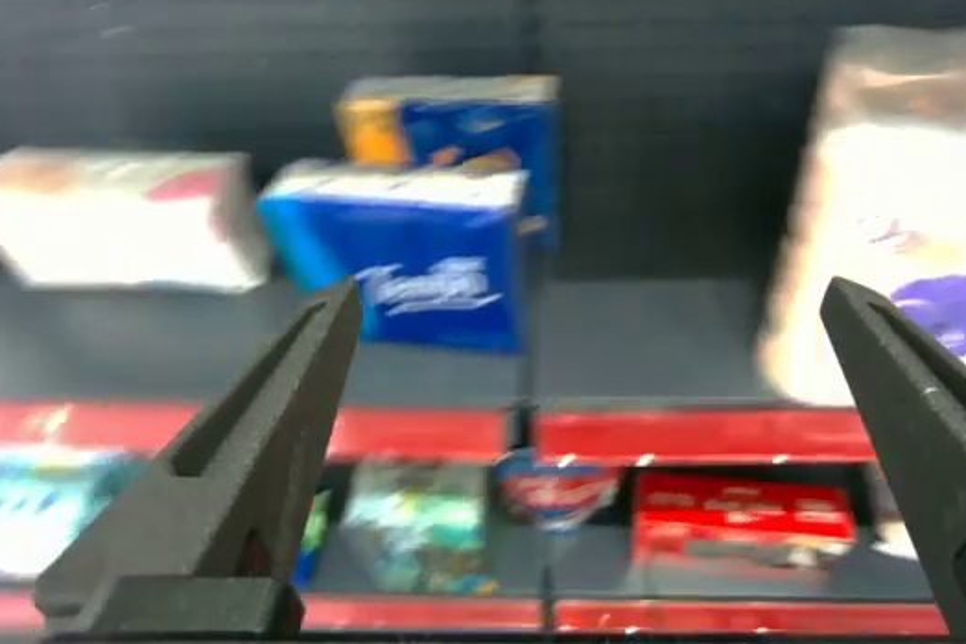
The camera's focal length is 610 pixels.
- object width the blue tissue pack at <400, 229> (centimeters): 17
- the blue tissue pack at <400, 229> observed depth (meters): 0.39
